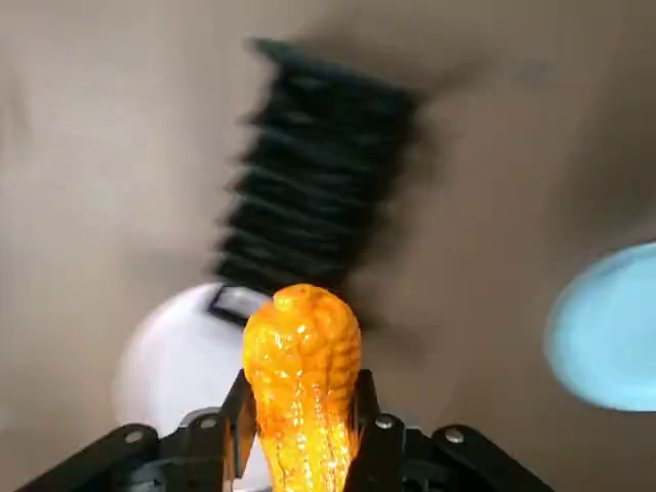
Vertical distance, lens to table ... 359 millimeters
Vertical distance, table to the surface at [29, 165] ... 0 millimeters
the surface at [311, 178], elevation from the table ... 34 millimeters
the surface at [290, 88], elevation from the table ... 19 millimeters
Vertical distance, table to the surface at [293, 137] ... 28 millimeters
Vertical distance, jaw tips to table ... 239 millimeters
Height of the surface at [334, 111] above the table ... 22 millimeters
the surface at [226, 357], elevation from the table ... 71 millimeters
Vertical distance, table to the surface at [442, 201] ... 0 millimeters
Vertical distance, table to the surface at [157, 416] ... 135 millimeters
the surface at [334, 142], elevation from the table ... 29 millimeters
